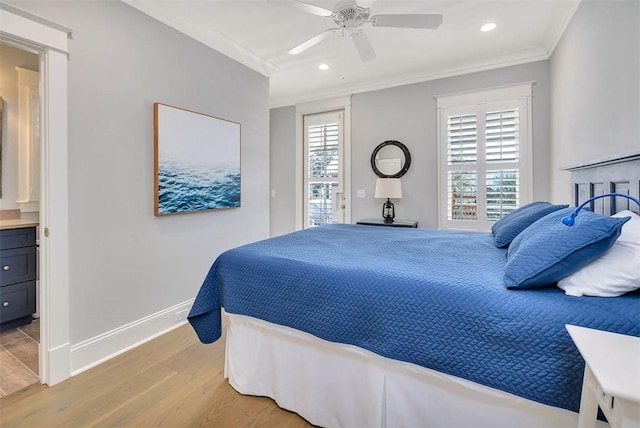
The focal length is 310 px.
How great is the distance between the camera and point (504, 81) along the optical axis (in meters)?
3.54

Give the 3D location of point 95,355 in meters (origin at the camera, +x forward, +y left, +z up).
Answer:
(2.14, 1.56, -0.98)

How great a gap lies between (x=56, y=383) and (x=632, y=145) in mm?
3634

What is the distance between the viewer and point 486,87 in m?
3.62

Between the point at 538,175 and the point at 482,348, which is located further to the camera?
the point at 538,175

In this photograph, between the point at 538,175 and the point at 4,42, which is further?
the point at 538,175

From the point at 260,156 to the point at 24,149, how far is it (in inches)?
89.1

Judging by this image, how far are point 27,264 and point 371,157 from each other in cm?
389

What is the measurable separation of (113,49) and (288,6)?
4.42 feet

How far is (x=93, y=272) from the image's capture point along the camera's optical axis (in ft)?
7.04

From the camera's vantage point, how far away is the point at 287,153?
510 centimetres

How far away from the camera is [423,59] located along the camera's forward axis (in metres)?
3.57

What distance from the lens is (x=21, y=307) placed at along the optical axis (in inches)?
106

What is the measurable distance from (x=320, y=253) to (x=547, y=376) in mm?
1120

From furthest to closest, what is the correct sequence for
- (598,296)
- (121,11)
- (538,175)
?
(538,175)
(121,11)
(598,296)

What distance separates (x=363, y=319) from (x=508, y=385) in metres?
0.55

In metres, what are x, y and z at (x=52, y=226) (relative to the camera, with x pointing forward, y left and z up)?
(1.90, 1.65, -0.08)

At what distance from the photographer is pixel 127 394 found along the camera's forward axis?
182 centimetres

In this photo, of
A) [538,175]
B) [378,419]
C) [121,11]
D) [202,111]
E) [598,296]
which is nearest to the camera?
[598,296]

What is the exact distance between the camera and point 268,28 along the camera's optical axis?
2.85 m

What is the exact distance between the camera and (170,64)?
262 cm

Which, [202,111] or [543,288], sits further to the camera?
[202,111]

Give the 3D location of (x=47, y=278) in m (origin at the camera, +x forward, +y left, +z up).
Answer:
(1.89, 1.68, -0.40)
